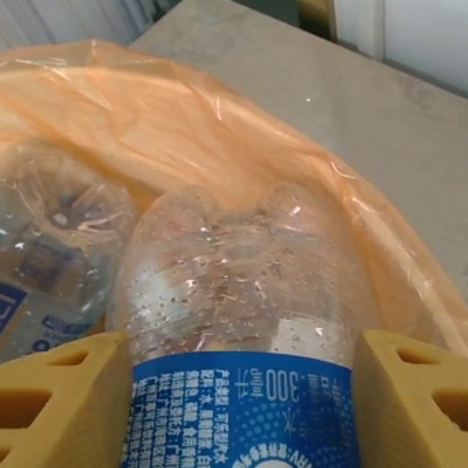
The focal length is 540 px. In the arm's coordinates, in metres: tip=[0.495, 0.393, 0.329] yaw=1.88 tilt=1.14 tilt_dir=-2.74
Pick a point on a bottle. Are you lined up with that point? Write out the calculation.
Bottle: pixel (244, 308)
Spot straight below the gripper: (243, 356)
Gap right in the image ≈ 0.001 m
Gap up in the image ≈ 0.008 m
Image right, in the arm's axes = (cos(yaw), sin(yaw)) = (cos(1.88), sin(1.88)) = (-0.304, 0.953)
Image up, in the arm's axes = (-sin(yaw), cos(yaw)) = (-0.953, -0.304)
Move = gap right · image right + gap up · image up = 0.001 · (-0.304, 0.953) + 0.008 · (-0.953, -0.304) = (-0.008, -0.001) m
Goal = tip + move = (0.495, 0.393) + (-0.008, -0.001) = (0.487, 0.392) m
Length of the move = √((-0.008)² + (-0.001)²) = 0.008 m
Lined up (within 0.02 m)? 0.008 < 0.02, so yes
